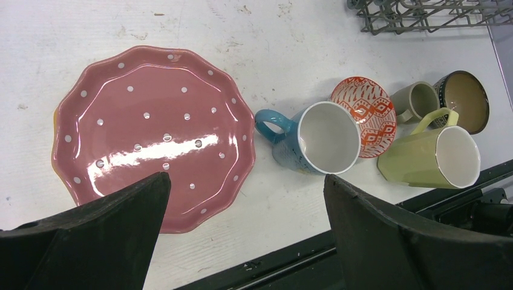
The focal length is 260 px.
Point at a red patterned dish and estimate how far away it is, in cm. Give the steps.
Position in the image: (359, 93)
Edge pixels: (349, 77), (385, 149)
Apparent size = √((385 − 349)² + (149 − 77)²) = 80 px
Actual size ≈ 11.7 cm
Depth = focal length × actual size / apparent size = 260 × 11.7 / 80 = 38.0 cm
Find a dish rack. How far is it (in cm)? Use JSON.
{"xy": [398, 16], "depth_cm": 48.7}
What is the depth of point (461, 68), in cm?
54.2
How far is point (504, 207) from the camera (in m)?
0.447
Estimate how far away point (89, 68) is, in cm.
25.4
